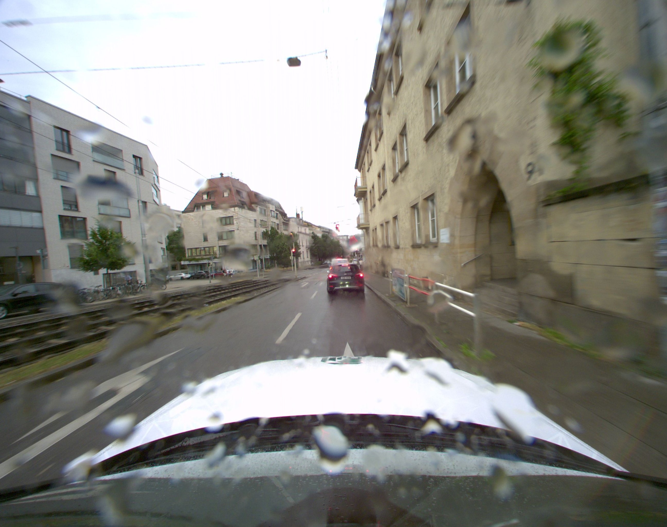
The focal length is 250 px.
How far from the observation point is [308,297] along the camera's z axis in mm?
10783

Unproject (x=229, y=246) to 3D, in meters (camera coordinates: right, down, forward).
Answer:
(-26.77, -3.88, 61.37)

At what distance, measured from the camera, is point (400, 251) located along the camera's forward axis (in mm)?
14060

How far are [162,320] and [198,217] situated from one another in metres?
57.6

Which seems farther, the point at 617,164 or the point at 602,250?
the point at 617,164

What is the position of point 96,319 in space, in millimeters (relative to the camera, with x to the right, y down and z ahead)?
(-8456, 1981, 8726)

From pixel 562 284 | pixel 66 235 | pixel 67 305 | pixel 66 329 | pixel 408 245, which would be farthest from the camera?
pixel 66 235

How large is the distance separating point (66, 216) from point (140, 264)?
870cm

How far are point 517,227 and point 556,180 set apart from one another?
37.8 inches

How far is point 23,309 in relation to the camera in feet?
41.2

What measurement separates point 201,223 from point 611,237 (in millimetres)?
64447

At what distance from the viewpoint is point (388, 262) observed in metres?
17.6

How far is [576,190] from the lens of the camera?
3482mm

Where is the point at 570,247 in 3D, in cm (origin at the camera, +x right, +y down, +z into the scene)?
(346, -22, 372)

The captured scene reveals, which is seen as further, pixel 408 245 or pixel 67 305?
pixel 67 305

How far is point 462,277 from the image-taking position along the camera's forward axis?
743cm

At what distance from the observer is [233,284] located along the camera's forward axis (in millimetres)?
24278

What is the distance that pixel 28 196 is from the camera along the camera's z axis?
72.8ft

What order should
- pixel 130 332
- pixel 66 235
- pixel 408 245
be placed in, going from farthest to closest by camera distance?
pixel 66 235 > pixel 408 245 > pixel 130 332

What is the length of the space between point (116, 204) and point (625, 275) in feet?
132

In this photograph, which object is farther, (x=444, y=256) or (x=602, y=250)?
(x=444, y=256)

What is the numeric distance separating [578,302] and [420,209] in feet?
23.3

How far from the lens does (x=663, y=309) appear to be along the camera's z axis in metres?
2.68
